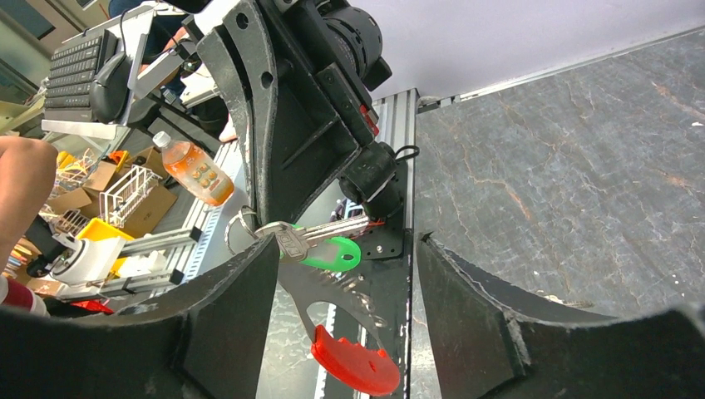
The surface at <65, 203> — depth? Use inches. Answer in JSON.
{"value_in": 95.7}
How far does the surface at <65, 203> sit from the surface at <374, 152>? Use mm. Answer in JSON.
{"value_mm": 2764}
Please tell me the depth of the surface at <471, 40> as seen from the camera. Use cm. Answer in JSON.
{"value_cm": 68.2}
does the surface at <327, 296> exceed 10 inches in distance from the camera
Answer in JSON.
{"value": false}
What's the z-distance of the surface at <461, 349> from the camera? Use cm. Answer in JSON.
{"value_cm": 9.1}
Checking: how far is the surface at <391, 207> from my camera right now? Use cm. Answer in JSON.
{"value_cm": 57.6}
